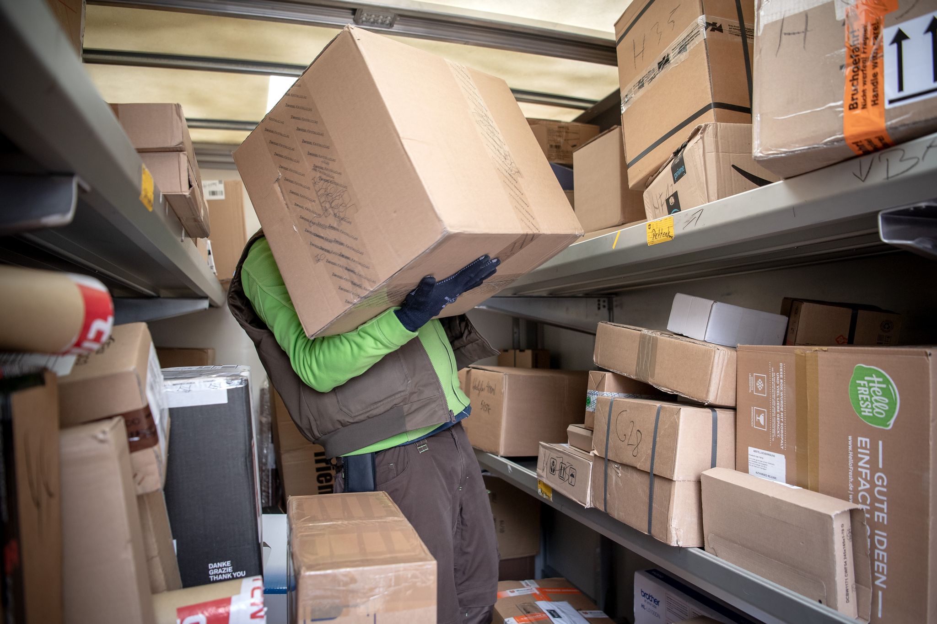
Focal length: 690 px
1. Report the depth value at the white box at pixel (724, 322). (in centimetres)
The white box at pixel (724, 322) sits about 134.0 centimetres away.
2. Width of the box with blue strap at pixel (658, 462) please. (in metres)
Close to 0.261 metres.
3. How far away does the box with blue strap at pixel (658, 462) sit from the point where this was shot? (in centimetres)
It's 127.3 centimetres away.
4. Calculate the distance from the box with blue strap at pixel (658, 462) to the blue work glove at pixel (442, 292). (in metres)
Close to 0.507 metres.
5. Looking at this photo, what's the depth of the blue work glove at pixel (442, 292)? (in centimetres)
124.8 centimetres, roughly.
